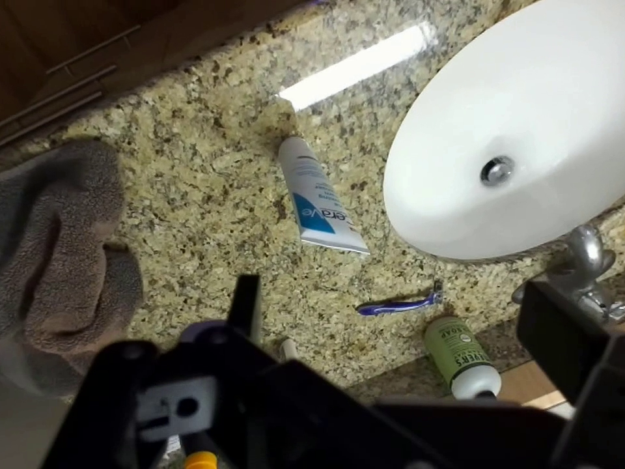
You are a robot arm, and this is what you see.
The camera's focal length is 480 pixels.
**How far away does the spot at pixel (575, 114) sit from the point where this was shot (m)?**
Around 0.583m.

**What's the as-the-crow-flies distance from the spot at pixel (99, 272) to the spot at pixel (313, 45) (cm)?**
Around 31.6cm.

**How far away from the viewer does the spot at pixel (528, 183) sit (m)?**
0.631m, roughly.

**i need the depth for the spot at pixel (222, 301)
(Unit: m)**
The spot at pixel (222, 301) sits about 0.635m away.

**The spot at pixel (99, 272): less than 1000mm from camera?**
Yep.

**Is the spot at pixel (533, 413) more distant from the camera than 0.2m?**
Nope.

